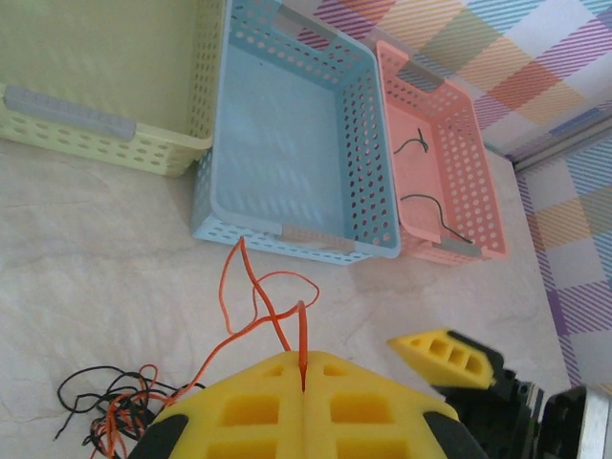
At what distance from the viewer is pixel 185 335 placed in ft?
1.08

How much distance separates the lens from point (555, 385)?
60.8 centimetres

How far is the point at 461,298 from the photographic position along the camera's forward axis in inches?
21.80

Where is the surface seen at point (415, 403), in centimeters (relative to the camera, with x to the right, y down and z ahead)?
(2.0, 3.1, 6.6)

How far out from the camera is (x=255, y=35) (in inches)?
18.26

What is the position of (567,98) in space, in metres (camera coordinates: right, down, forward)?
(0.492, -0.245, 0.685)

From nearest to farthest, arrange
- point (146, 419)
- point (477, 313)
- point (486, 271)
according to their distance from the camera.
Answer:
point (146, 419), point (477, 313), point (486, 271)

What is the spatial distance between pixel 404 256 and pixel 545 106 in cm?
46.1

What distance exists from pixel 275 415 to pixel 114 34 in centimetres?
44.2

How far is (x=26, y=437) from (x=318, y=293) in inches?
10.83

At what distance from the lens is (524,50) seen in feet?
1.93

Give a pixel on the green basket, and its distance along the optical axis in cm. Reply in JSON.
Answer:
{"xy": [154, 154], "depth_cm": 32.8}

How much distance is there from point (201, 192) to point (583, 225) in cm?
76.1

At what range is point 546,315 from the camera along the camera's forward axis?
0.67m

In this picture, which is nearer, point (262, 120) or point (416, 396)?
point (416, 396)

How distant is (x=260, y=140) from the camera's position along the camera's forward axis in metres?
0.45

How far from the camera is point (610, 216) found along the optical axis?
27.60 inches

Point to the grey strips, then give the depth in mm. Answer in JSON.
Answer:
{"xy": [67, 114], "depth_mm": 257}

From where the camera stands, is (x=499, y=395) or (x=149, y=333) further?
(x=149, y=333)
